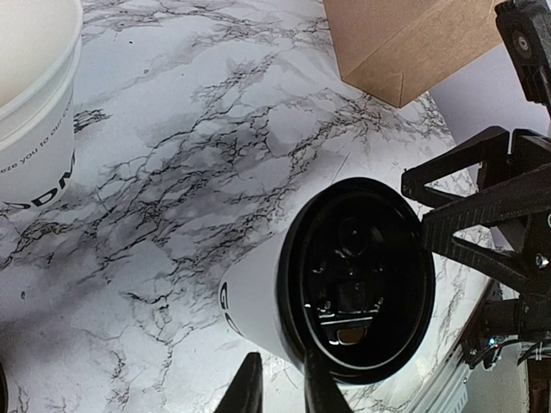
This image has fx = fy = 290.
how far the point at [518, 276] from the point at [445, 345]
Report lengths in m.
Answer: 0.286 m
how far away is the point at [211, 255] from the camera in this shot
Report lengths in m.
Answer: 0.205 m
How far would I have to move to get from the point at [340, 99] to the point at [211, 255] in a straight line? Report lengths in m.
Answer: 0.244 m
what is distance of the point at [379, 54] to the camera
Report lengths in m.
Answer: 0.295 m
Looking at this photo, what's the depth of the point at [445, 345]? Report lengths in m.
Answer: 0.320 m
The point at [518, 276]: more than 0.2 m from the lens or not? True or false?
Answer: False
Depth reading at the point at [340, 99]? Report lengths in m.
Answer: 0.332 m
